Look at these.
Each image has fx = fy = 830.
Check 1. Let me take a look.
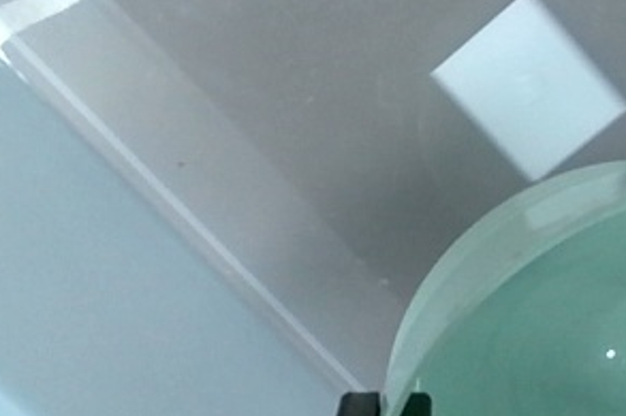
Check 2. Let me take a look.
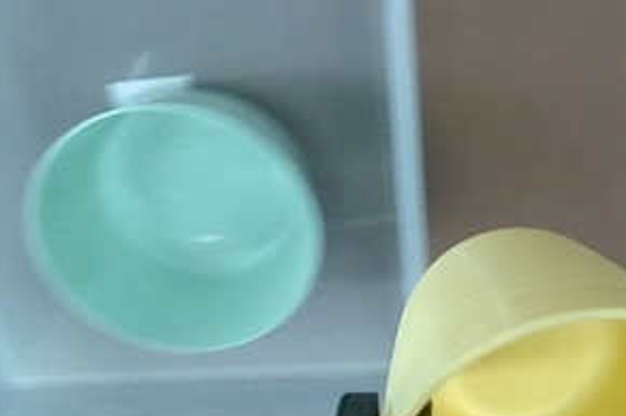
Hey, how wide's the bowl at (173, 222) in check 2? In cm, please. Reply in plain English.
The bowl at (173, 222) in check 2: about 12.6 centimetres.
